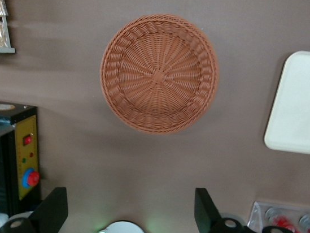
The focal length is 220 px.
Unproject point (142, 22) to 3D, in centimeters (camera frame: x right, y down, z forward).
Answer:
(-3.0, -22.0, 51.5)

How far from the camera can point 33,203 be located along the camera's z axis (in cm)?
68.8

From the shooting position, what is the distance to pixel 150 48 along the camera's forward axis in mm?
569

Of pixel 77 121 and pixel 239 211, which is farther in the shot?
pixel 239 211

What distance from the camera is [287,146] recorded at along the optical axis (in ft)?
2.071

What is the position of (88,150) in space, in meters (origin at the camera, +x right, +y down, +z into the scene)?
(-0.207, 0.104, 0.671)

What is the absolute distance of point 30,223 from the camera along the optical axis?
0.107 m

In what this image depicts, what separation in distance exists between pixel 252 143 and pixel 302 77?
217 millimetres

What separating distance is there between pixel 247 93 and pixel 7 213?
741mm

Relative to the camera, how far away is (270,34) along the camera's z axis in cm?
56.0

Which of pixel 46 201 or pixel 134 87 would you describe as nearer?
pixel 46 201

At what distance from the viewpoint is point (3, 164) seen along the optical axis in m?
0.547

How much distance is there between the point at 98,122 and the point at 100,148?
0.273ft

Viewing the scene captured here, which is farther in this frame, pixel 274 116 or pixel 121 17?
pixel 274 116

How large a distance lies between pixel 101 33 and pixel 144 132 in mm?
285

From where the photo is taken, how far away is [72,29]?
58.1 cm

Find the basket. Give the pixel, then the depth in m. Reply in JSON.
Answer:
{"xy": [159, 73], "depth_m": 0.582}

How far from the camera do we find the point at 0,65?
2.022 feet
